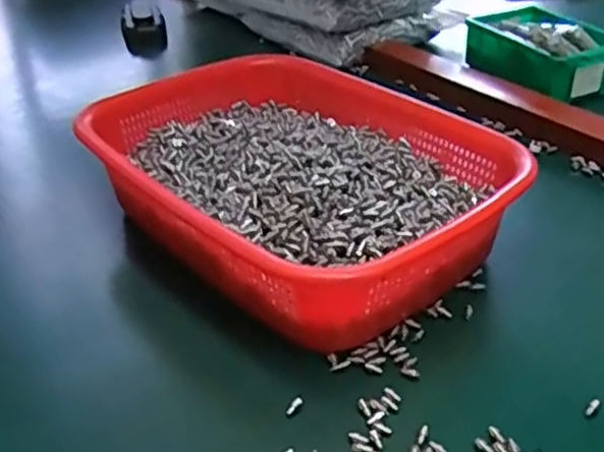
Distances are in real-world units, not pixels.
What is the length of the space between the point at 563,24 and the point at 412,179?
0.350 m

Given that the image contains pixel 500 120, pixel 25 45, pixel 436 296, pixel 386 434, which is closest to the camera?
pixel 386 434

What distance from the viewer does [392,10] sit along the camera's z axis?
763 mm

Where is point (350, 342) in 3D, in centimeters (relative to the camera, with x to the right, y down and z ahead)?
(2.7, 6.5, 37.5)

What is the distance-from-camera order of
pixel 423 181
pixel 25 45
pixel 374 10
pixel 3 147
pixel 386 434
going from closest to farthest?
1. pixel 386 434
2. pixel 423 181
3. pixel 374 10
4. pixel 3 147
5. pixel 25 45

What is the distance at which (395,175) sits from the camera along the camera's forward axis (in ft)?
1.495

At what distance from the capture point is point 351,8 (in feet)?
2.346

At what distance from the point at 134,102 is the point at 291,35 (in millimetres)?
308

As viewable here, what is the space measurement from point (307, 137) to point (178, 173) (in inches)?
3.68

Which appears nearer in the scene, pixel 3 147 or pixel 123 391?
pixel 123 391

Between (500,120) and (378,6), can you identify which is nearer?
(500,120)

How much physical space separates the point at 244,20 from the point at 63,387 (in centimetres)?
48.1

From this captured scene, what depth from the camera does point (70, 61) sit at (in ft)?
4.953

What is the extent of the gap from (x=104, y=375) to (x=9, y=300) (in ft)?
1.443

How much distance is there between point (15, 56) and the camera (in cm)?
151.8

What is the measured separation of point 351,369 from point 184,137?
0.763 feet

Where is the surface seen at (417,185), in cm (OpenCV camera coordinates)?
(7.7, -2.7, 44.8)

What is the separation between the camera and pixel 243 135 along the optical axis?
50.1cm

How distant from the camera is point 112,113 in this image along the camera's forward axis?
50.2 centimetres

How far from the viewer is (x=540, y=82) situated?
64.0 centimetres

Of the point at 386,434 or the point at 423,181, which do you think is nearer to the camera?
the point at 386,434

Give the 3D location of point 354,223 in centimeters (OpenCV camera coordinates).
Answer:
(3.2, -0.2, 40.2)

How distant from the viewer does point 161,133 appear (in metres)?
0.509
